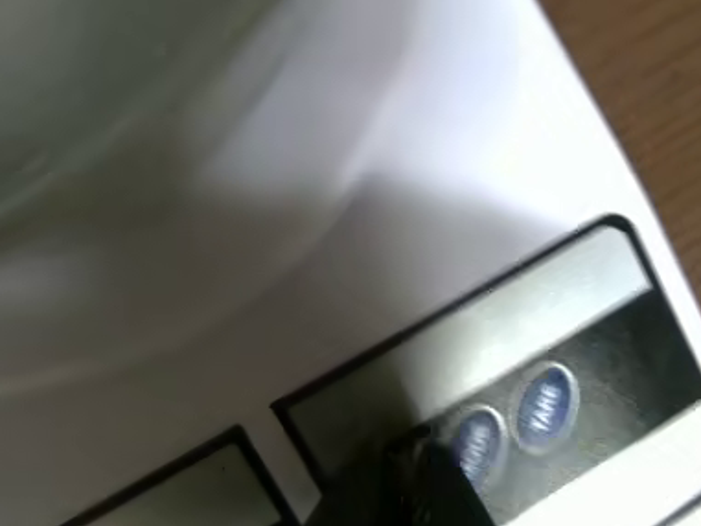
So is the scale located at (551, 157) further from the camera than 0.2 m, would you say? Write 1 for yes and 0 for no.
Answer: 0
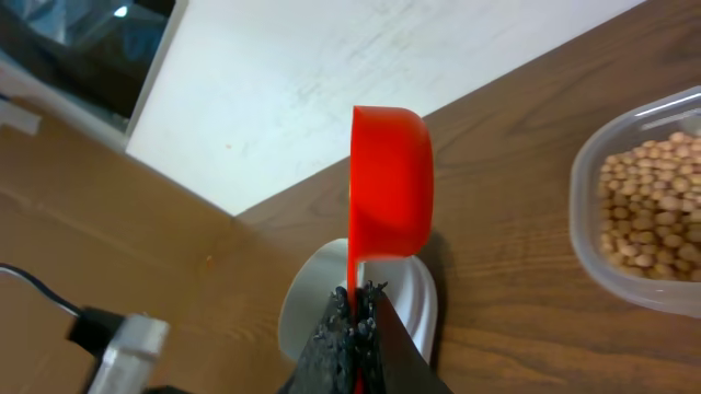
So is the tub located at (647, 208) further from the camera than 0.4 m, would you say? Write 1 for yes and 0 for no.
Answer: 0
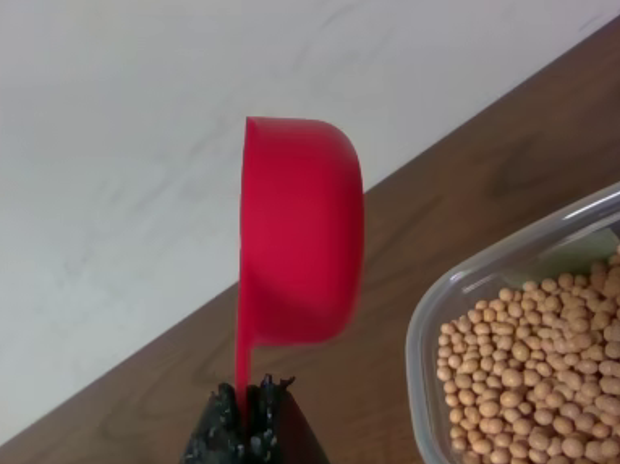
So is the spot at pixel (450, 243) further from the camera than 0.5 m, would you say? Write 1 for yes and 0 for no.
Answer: 0
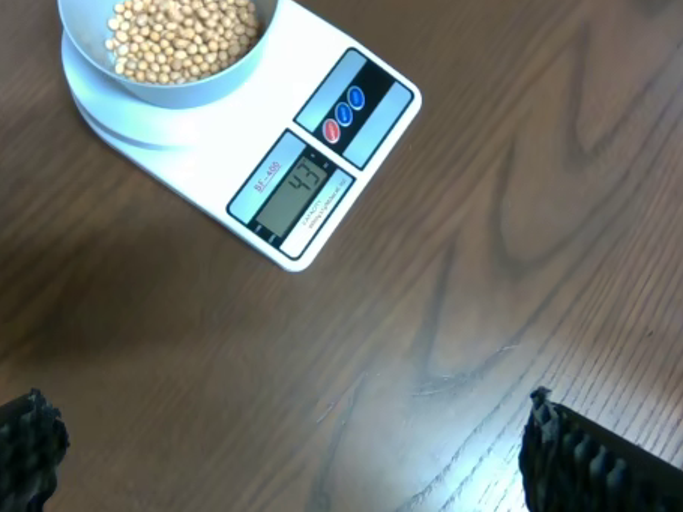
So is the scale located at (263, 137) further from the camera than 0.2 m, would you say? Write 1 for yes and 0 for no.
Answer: 1
